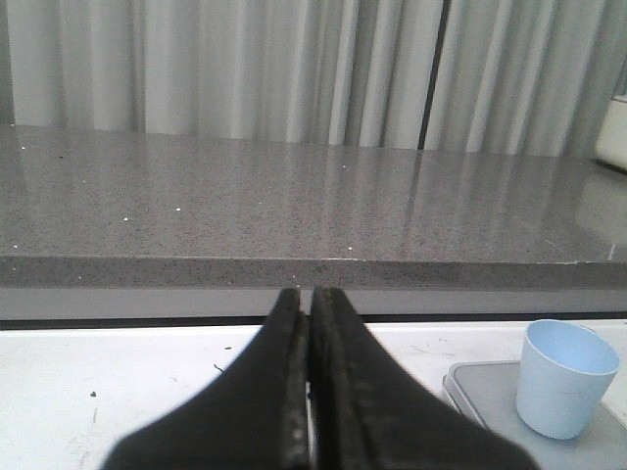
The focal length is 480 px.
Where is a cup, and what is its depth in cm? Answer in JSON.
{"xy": [558, 377], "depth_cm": 39.9}
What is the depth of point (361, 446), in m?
0.06
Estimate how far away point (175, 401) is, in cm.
48.2
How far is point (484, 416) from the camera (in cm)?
44.9
